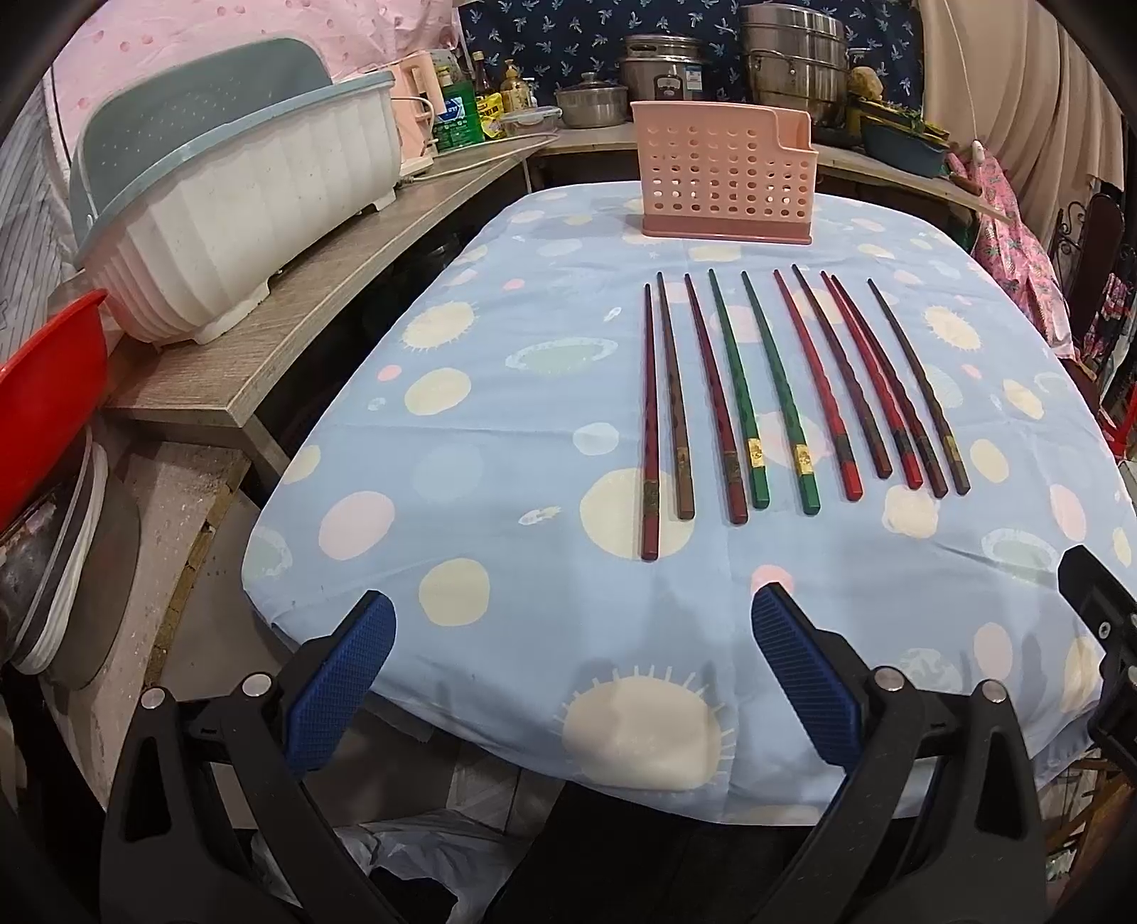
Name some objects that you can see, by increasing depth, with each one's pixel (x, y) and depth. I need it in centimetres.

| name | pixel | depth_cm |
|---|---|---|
| red chopstick | [936, 480] | 17.6 |
| red chopstick | [910, 467] | 18.4 |
| red chopstick | [851, 482] | 18.6 |
| green chopstick | [809, 492] | 18.7 |
| brown chopstick | [736, 500] | 19.3 |
| brown chopstick | [877, 450] | 19.5 |
| green chopstick | [758, 480] | 19.7 |
| brown chopstick | [683, 477] | 20.7 |
| red chopstick | [651, 490] | 20.9 |
| pink plastic basket | [708, 170] | 33.7 |
| green bottle | [458, 126] | 70.5 |
| metal cooking pot | [594, 102] | 79.5 |

